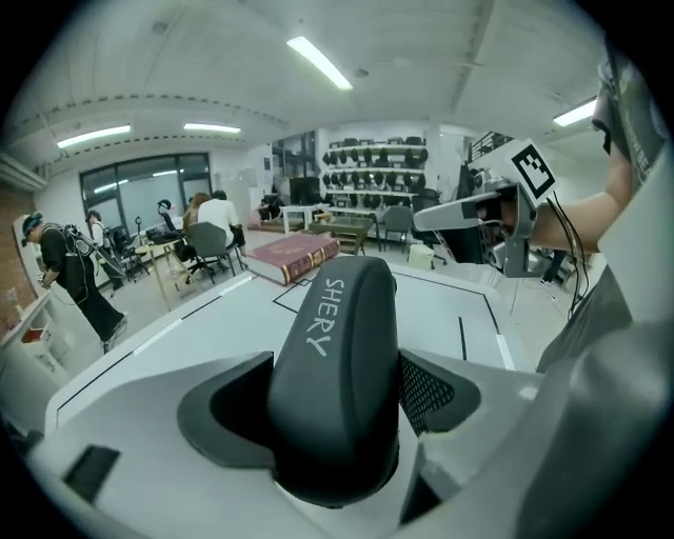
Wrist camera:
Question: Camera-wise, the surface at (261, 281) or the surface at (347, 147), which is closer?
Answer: surface at (261, 281)

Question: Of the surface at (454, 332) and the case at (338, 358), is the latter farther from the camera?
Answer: Nope

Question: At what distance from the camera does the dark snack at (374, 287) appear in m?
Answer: No dark snack visible

